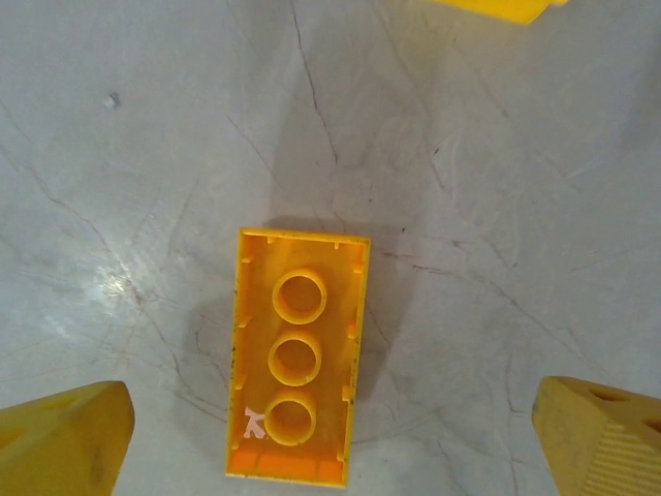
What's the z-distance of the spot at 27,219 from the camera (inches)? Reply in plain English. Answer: Depth: 4.4 inches.
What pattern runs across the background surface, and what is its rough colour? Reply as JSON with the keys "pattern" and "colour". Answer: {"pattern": "thin irregular veins", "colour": "reddish-brown"}
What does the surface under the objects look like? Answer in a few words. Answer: Grey, marble-like surface
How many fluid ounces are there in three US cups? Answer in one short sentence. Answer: Three US cups hold 24 US fluid ounces.
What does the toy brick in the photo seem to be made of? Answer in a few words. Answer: Plastic
